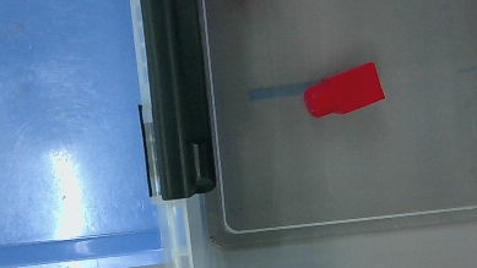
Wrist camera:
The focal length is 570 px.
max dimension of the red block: 6 cm
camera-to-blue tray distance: 48 cm
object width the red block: 3 cm
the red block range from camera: 45 cm
